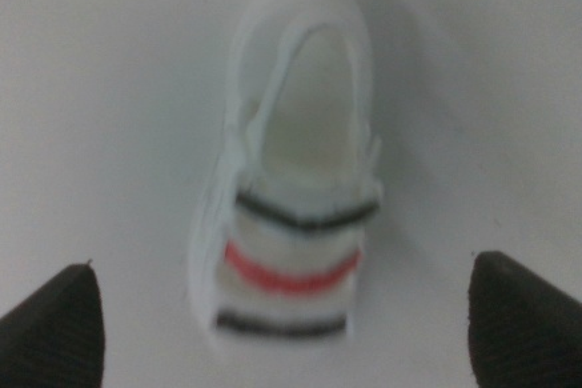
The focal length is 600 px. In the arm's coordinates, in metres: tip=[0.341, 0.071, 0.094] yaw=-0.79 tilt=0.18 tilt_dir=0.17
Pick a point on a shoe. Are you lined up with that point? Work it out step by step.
Shoe: pixel (287, 208)
Spot straight below the gripper: (266, 216)
Error right in the picture ≈ 0.005 m
Error up in the picture ≈ 0.002 m
Picture right, in the arm's axes = (cos(yaw), sin(yaw)) = (cos(-0.79), sin(-0.79)) = (0.704, -0.710)
Picture up, in the arm's axes = (-sin(yaw), cos(yaw)) = (0.710, 0.704)
Move = error right × picture right + error up × picture up = 0.005 × (0.704, -0.710) + 0.002 × (0.710, 0.704) = (0.005, -0.002) m
Goal = tip + move = (0.341, 0.071) + (0.005, -0.002) = (0.346, 0.069) m
Distance to move = √(0.005² + (-0.002)²) = 0.005 m
Lined up (within 0.02 m)? 0.005 < 0.02, so yes
